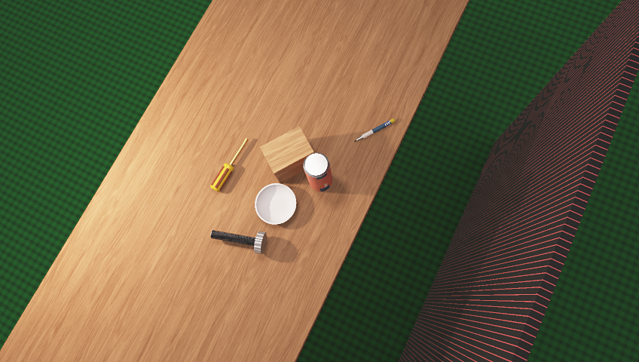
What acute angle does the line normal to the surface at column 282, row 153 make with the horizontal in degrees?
90

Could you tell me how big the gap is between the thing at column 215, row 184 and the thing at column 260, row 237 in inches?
3.5

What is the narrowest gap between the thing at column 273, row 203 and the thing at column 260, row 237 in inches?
0.8

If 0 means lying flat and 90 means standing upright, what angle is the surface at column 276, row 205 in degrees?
0

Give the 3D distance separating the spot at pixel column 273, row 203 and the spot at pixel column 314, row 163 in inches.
6.9

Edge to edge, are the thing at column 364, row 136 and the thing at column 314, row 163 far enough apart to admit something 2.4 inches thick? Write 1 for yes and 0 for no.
1

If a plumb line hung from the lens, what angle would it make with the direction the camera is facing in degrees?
15

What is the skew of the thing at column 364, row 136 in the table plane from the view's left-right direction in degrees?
28

